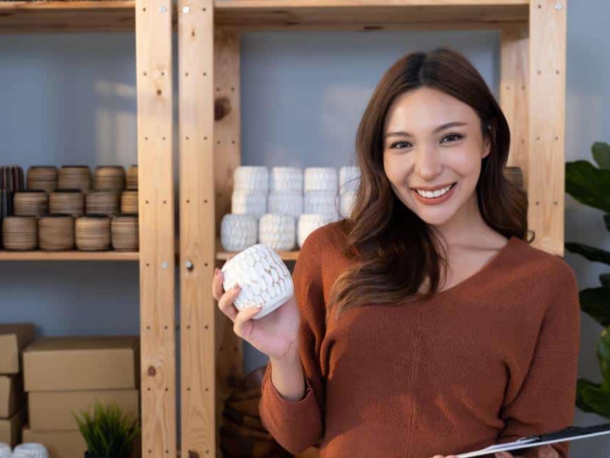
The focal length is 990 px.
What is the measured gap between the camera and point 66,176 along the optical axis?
260 cm

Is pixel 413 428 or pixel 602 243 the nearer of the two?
pixel 413 428

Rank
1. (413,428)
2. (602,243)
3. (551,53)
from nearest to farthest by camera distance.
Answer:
(413,428), (551,53), (602,243)

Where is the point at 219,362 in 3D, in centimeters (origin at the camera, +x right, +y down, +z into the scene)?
(-24, 38, 285)

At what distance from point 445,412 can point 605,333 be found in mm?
1112

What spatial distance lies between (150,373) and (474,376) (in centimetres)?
122

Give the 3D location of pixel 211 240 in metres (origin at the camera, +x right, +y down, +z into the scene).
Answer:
(-0.22, 0.03, 2.40)

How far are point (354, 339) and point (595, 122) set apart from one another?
5.56 feet

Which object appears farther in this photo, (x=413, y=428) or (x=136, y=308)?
(x=136, y=308)

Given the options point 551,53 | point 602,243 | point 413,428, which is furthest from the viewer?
point 602,243

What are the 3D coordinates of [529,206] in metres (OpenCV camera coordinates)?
(0.53, -0.05, 2.35)

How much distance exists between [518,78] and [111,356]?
1.35 metres

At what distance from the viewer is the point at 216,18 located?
2567mm

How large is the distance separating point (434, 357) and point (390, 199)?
242 mm

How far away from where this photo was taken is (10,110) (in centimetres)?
292

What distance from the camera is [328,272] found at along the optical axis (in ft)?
4.83

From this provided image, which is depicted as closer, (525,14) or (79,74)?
(525,14)

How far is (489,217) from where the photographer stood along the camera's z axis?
4.91 feet

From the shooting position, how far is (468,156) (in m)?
1.37

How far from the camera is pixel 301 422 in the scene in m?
1.41

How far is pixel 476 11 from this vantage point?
2442mm

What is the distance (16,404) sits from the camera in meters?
2.69

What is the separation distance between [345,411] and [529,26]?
50.5 inches
